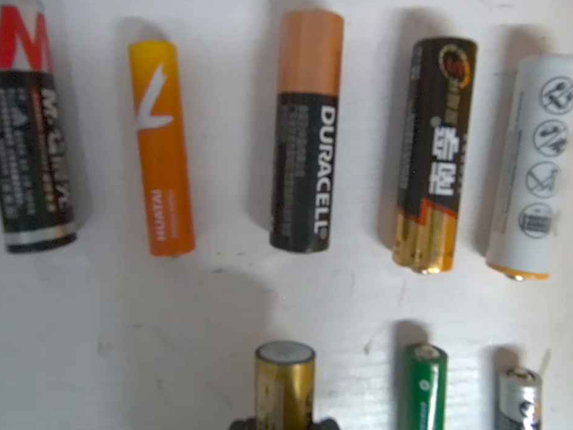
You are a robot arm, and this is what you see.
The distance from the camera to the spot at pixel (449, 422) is eleven centimetres.
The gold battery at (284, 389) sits eight centimetres from the camera.
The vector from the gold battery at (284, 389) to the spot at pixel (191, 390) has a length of three centimetres.
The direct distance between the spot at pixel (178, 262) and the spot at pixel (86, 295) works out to two centimetres.
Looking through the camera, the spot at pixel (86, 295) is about ten centimetres away.
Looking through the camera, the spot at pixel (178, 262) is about ten centimetres away.
